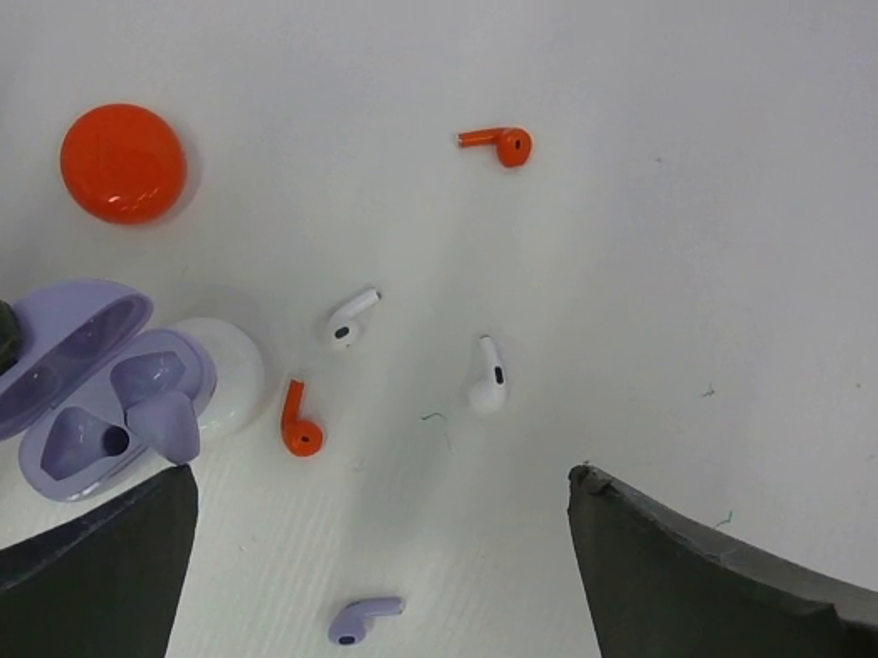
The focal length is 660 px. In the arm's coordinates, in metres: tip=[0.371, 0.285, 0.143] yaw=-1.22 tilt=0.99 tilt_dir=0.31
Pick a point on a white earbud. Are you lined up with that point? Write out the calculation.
White earbud: pixel (343, 328)
Going straight down, the gripper lands at: (364, 475)
Gap right in the picture ≈ -0.010 m
Gap up in the picture ≈ 0.061 m
Picture right, in the arm's axes = (cos(yaw), sin(yaw)) = (cos(-1.22), sin(-1.22)) = (0.344, -0.939)
Picture up, in the arm's axes = (-sin(yaw), cos(yaw)) = (0.939, 0.344)
Move = gap right × picture right + gap up × picture up = -0.010 × (0.344, -0.939) + 0.061 × (0.939, 0.344) = (0.054, 0.030) m
New position = tip + move = (0.371, 0.285) + (0.054, 0.030) = (0.425, 0.315) m
Distance to move = √(0.054² + 0.030²) = 0.062 m
Lined up (within 0.02 m)? 0.062 ≥ 0.02, so no
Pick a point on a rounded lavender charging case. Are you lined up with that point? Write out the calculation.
Rounded lavender charging case: pixel (99, 390)
Going straight down, the gripper lands at: (364, 475)
Gap right in the picture ≈ -0.063 m
Gap up in the picture ≈ 0.020 m
Picture right, in the arm's axes = (cos(yaw), sin(yaw)) = (cos(-1.22), sin(-1.22)) = (0.344, -0.939)
Picture up, in the arm's axes = (-sin(yaw), cos(yaw)) = (0.939, 0.344)
Move = gap right × picture right + gap up × picture up = -0.063 × (0.344, -0.939) + 0.020 × (0.939, 0.344) = (-0.003, 0.066) m
New position = tip + move = (0.371, 0.285) + (-0.003, 0.066) = (0.368, 0.351) m
Distance to move = √((-0.003)² + 0.066²) = 0.066 m
Lined up (within 0.02 m)? 0.066 ≥ 0.02, so no
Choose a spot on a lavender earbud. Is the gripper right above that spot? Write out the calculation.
Lavender earbud: pixel (346, 630)
Going straight down, the gripper lands at: (364, 475)
Gap right in the picture ≈ -0.007 m
Gap up in the picture ≈ -0.061 m
Picture right, in the arm's axes = (cos(yaw), sin(yaw)) = (cos(-1.22), sin(-1.22)) = (0.344, -0.939)
Picture up, in the arm's axes = (-sin(yaw), cos(yaw)) = (0.939, 0.344)
Move = gap right × picture right + gap up × picture up = -0.007 × (0.344, -0.939) + (-0.061) × (0.939, 0.344) = (-0.060, -0.014) m
New position = tip + move = (0.371, 0.285) + (-0.060, -0.014) = (0.311, 0.271) m
Distance to move = √((-0.060)² + (-0.014)²) = 0.062 m
Lined up (within 0.02 m)? 0.062 ≥ 0.02, so no
